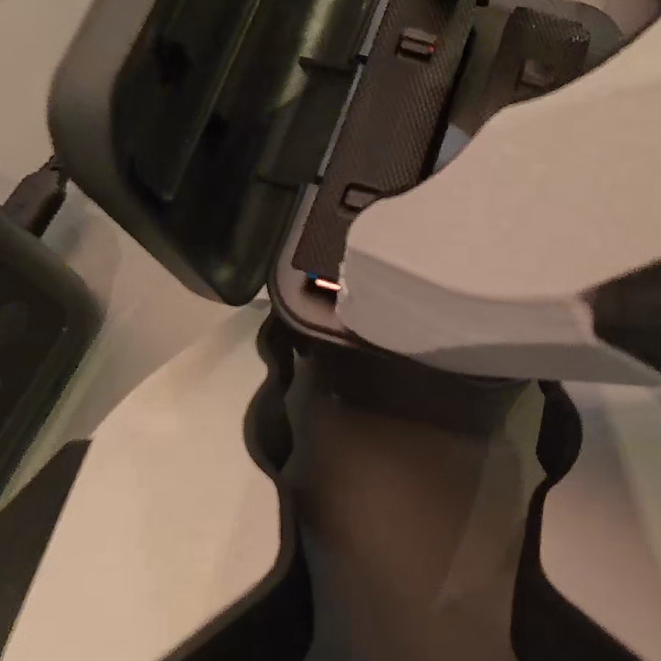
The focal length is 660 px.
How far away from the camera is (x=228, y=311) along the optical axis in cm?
16.2

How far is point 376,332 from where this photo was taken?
0.277ft

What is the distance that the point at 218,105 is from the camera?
0.106m

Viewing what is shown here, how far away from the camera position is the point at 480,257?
0.192 feet

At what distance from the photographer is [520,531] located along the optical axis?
0.138 m

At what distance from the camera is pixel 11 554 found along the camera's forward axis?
7.8 centimetres

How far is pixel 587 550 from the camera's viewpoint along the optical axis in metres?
0.071

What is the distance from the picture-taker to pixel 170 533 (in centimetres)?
7.9

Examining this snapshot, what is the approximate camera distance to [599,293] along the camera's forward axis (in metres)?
0.046
